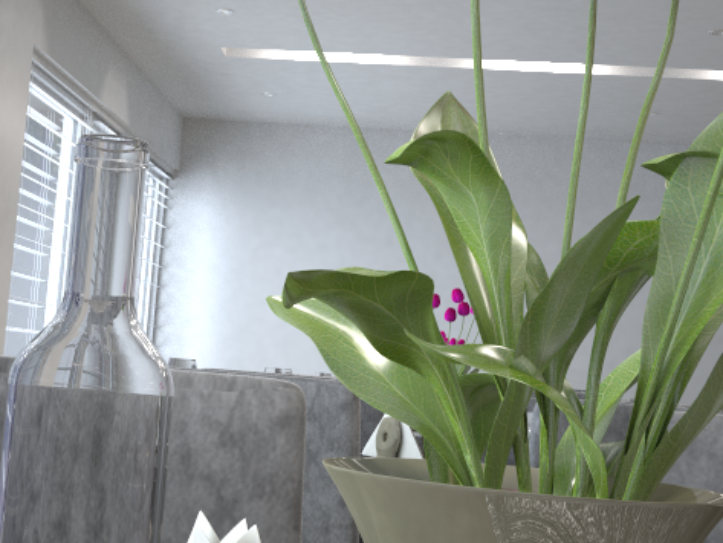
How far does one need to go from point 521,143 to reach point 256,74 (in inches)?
89.3

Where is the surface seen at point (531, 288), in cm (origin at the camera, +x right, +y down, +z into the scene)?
(4, 0, 31)

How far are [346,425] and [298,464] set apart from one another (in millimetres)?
604

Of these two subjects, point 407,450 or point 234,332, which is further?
point 234,332

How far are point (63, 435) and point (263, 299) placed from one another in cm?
902

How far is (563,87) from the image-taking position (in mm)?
7831

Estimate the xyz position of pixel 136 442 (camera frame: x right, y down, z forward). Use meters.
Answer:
(-0.07, 0.05, 0.40)

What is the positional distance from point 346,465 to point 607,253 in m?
0.08

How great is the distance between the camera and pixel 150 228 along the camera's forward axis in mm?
9426

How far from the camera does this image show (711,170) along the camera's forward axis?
27cm

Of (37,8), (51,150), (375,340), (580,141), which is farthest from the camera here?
(51,150)

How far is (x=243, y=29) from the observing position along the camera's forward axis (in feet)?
22.7

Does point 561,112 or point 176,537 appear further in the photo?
point 561,112

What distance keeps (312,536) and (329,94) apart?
704 centimetres

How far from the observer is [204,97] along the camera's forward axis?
8.73 m

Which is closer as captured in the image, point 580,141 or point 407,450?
point 580,141

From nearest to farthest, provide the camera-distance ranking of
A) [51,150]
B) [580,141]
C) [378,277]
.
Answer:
[378,277] → [580,141] → [51,150]

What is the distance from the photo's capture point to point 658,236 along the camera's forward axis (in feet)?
0.94

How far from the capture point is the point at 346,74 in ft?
25.6

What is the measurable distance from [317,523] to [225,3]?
17.1ft

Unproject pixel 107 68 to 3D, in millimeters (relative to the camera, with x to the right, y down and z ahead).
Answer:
(-1374, -1103, 7210)

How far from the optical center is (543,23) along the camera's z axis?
6483 millimetres

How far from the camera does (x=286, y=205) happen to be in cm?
944
